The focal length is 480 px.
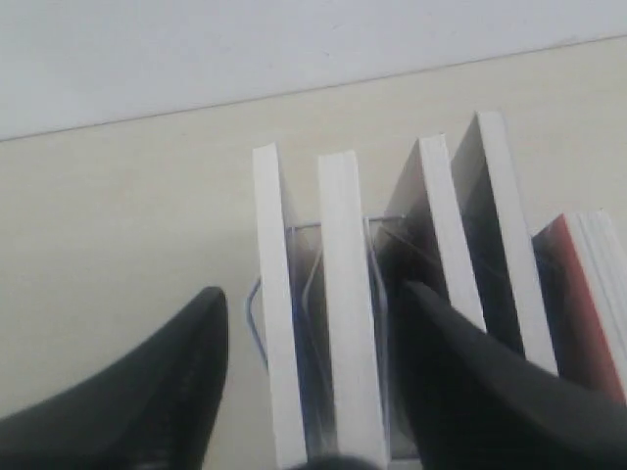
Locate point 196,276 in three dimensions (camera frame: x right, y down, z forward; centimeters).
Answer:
(-10.2, 5.6, 42.9)

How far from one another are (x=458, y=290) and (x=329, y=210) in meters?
0.061

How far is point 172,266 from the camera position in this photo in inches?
17.12

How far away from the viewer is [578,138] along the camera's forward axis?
0.418 meters

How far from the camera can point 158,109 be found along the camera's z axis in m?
0.481

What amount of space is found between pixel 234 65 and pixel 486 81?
23.1 centimetres

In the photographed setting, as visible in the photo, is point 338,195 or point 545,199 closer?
point 338,195

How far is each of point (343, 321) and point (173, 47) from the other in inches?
12.00

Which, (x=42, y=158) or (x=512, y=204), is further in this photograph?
(x=42, y=158)

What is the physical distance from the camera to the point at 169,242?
443mm

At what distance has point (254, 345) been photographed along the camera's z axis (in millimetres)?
403

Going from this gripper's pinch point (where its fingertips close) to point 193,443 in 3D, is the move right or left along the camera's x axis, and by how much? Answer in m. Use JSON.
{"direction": "left", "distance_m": 0.024}

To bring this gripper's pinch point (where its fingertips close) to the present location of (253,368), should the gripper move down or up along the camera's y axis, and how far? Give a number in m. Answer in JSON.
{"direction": "down", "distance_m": 0.096}

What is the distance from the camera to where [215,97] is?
1.553ft

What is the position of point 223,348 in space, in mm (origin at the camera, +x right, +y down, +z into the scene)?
(-21, 32, 116)

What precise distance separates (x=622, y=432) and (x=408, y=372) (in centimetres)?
5.4

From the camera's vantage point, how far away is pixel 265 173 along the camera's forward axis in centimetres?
19.6

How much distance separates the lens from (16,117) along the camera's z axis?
47.3 cm

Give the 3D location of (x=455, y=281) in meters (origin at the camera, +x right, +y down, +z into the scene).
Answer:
(0.057, 0.027, 0.191)

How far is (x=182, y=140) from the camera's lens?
47.6 cm

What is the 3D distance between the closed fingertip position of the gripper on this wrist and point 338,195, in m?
0.096

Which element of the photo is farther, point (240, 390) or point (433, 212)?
point (240, 390)

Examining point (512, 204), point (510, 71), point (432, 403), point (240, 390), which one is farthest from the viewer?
point (510, 71)

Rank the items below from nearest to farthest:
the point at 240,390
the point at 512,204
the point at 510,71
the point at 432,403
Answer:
the point at 432,403, the point at 512,204, the point at 240,390, the point at 510,71

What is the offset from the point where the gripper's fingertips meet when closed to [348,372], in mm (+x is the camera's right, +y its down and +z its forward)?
(12, 29, 64)

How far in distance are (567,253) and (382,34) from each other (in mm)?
279
